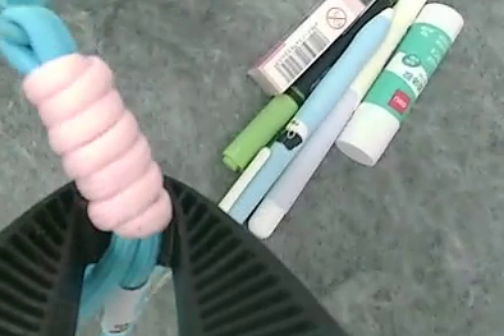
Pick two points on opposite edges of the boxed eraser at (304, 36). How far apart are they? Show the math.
Real span: about 1.7 cm
Endpoints: (295, 27), (321, 53)
Span in pixels = sqrt((321 - 295)^2 + (53 - 27)^2) = 37 px
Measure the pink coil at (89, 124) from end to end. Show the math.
Real span: about 3.8 cm
Endpoints: (56, 59), (146, 236)
Span in pixels = sqrt((146 - 56)^2 + (236 - 59)^2) = 199 px
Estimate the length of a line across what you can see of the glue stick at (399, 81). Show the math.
Real span: about 1.9 cm
Endpoints: (383, 71), (418, 94)
Span in pixels = sqrt((418 - 383)^2 + (94 - 71)^2) = 42 px
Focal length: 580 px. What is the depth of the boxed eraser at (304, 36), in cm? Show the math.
Depth = focal length * real span / span in pixels = 580 * 1.7 / 37 = 26.6 cm
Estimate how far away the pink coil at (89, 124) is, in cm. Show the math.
Depth = focal length * real span / span in pixels = 580 * 3.8 / 199 = 11.1 cm
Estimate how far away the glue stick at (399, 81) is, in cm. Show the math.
Depth = focal length * real span / span in pixels = 580 * 1.9 / 42 = 26.2 cm
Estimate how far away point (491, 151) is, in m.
0.28
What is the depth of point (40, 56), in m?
0.11
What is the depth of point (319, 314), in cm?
8.9
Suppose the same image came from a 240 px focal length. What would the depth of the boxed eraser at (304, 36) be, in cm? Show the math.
Depth = focal length * real span / span in pixels = 240 * 1.7 / 37 = 11.0 cm
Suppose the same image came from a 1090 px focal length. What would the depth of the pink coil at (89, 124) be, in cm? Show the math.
Depth = focal length * real span / span in pixels = 1090 * 3.8 / 199 = 20.8 cm
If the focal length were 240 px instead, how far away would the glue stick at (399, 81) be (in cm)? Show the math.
Depth = focal length * real span / span in pixels = 240 * 1.9 / 42 = 10.9 cm
